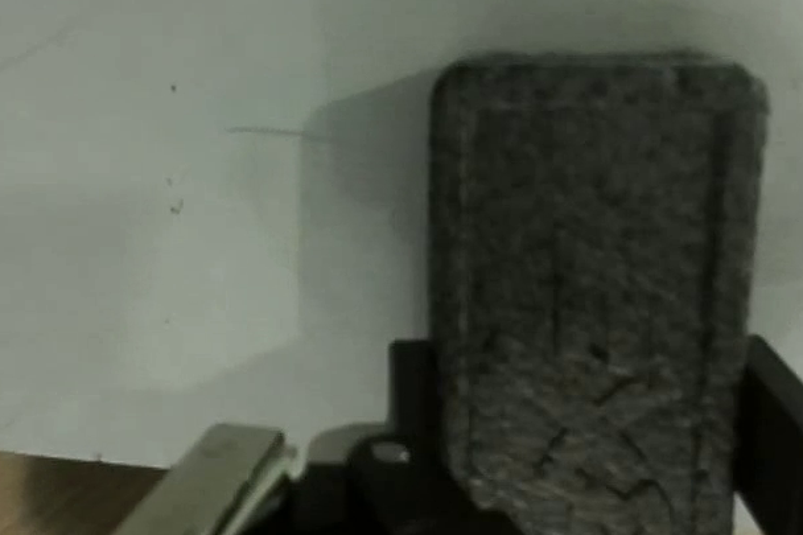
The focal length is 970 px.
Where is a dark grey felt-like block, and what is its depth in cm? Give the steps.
Location: (594, 176)
Endpoints: (430, 327), (745, 330)
Apparent span = √((745 − 430)² + (330 − 327)²) = 315 px
True span ≈ 4.7 cm
Depth = focal length × true span / apparent span = 970 × 4.7 / 315 = 14.5 cm
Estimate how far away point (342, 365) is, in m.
0.188
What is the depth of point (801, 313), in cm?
16.9
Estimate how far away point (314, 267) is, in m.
0.185
